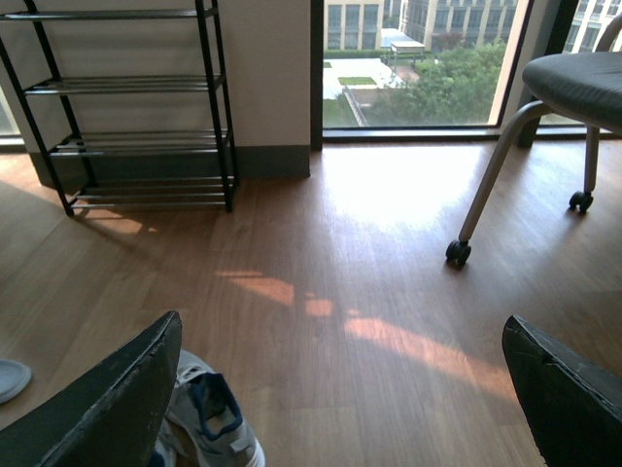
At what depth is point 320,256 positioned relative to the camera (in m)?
0.97

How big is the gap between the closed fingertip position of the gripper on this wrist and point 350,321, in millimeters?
700

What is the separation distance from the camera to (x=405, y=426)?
0.60 m

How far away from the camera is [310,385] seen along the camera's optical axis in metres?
0.66

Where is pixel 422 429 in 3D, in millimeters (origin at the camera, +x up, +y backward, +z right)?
(-296, -594, 172)

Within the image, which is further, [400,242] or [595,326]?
[400,242]

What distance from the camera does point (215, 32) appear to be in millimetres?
1082

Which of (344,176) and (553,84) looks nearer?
(553,84)

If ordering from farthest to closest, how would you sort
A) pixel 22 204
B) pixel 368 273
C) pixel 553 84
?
pixel 22 204 > pixel 368 273 > pixel 553 84

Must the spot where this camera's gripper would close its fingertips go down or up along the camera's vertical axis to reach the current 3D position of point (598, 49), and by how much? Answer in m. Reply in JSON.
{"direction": "up", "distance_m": 0.484}

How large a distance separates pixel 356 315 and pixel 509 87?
134.9cm

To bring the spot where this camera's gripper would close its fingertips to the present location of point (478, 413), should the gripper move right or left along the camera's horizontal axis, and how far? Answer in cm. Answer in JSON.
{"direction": "right", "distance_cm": 26.0}

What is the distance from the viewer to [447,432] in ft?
1.94

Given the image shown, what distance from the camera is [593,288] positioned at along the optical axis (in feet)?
2.84

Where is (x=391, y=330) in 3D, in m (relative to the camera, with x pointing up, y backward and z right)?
(-0.181, -0.761, 0.157)

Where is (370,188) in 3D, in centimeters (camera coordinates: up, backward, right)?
(16.8, -130.5, 20.1)

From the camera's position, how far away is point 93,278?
0.89 meters

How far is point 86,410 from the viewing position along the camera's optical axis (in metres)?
0.06

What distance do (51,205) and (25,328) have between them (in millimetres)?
560

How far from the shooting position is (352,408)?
0.62m

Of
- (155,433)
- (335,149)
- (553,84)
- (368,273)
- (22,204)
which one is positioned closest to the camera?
(155,433)

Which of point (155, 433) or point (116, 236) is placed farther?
point (116, 236)

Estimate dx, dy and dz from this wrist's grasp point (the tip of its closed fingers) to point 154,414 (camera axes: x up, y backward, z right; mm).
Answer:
(-16, 16, -42)

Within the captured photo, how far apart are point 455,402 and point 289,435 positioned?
276 millimetres

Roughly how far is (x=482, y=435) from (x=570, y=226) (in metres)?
0.78

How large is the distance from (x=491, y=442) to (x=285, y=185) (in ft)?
3.13

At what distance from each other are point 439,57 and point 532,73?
3.155ft
